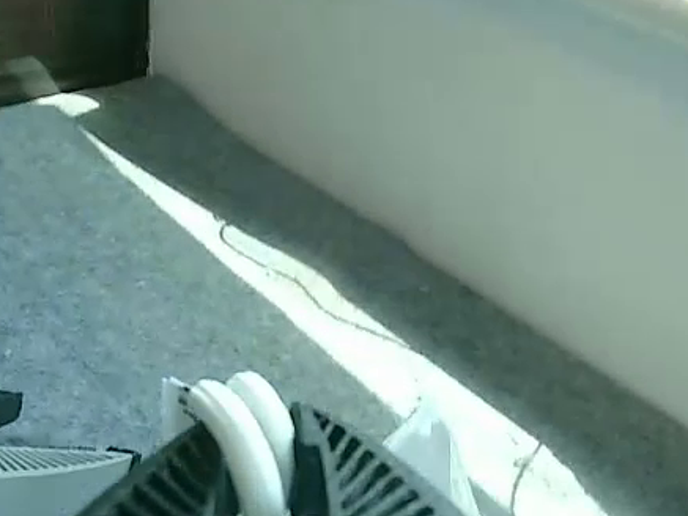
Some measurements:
1. Please tell me the depth of the point at column 408, row 310 as seen from the camera.
57.6 centimeters
2. Depth of the point at column 27, row 507 from the viewer?
20.7 centimeters
3. Report the depth value at the point at column 641, row 98.
47.3 centimeters
4. How far apart are the point at column 25, row 254 and the point at column 408, row 310 in real space, point to point?
30.5 centimeters
5. Please tell me the depth of the point at column 25, row 254 as seen from the camera.
54.8 centimeters
6. Along the viewing direction, how far away is the point at column 518, row 441?
48.5 centimeters
